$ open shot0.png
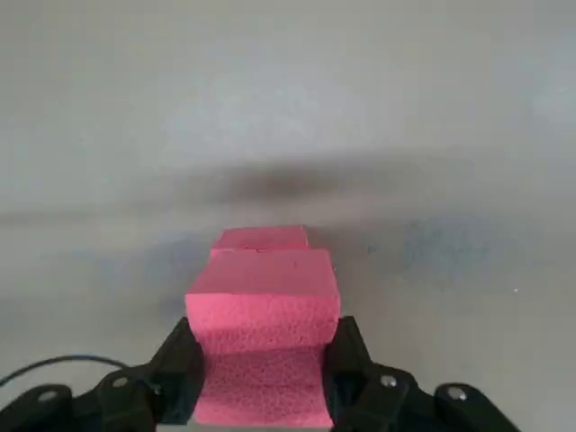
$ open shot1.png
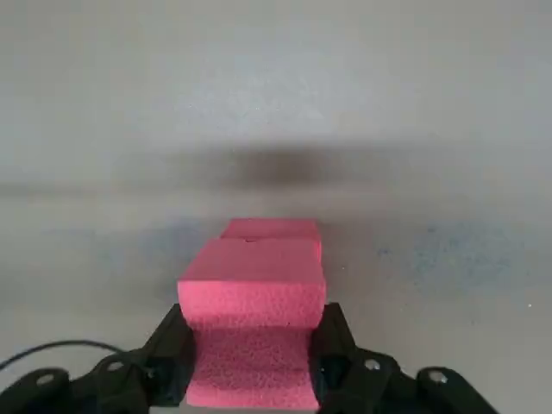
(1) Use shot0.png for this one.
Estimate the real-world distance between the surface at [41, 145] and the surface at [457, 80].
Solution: Looks like 0.315 meters.
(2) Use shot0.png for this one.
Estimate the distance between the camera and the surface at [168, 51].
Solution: Maybe 0.249 meters.
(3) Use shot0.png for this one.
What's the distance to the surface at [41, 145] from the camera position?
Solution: 0.259 meters, roughly.
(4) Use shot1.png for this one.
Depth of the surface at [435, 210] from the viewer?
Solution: 0.248 meters, roughly.
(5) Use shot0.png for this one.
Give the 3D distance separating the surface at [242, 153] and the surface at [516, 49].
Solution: approx 0.217 meters
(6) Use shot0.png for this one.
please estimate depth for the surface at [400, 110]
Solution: Roughly 0.261 meters from the viewpoint.
